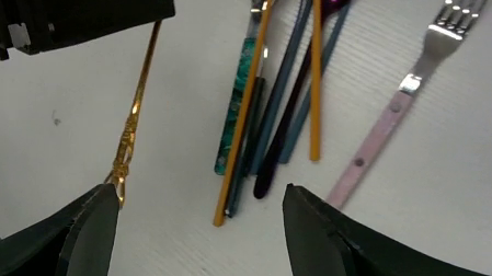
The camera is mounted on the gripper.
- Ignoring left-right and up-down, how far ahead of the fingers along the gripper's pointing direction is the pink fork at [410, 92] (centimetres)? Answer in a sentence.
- The forward distance from the fingertips along the gripper's pointing direction to the pink fork at [410, 92] is 14.1 centimetres.
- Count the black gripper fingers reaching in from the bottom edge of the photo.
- There are two black gripper fingers at the bottom edge.
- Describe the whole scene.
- Several thin sticks and utensil handles in orange, blue, green and dark colours lie close together on a pale surface, with a pink-handled fork to their right. A gold piece with a twisted part is on the left, beneath a black object in the top left corner. Two black gripper fingers come in from the bottom of the view.
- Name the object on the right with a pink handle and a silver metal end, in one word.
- Fork
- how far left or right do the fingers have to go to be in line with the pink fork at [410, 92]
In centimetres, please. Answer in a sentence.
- The lateral move that lines the hand up with the pink fork at [410, 92] is 14.9 centimetres right.
